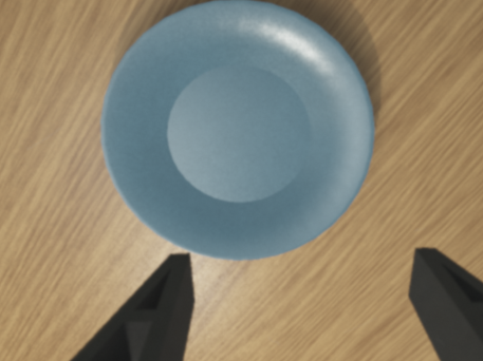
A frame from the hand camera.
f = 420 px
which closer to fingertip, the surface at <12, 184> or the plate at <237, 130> plate at <237, 130>
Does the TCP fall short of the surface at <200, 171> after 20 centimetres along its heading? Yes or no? no
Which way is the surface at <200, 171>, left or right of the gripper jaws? left
